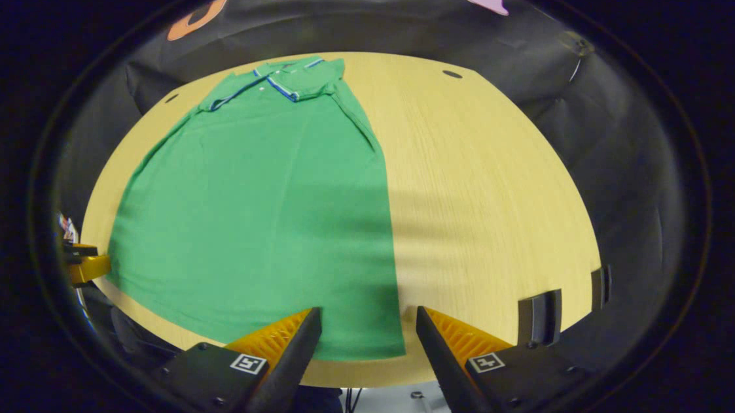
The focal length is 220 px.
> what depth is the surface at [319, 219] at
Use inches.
About 6.8 inches
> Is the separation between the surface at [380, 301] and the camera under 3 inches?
Nope
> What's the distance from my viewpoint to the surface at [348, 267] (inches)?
About 6.0 inches
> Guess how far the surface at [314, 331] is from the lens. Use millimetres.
About 113 millimetres
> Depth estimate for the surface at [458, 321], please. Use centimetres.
About 10.5 centimetres
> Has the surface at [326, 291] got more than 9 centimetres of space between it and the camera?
Yep
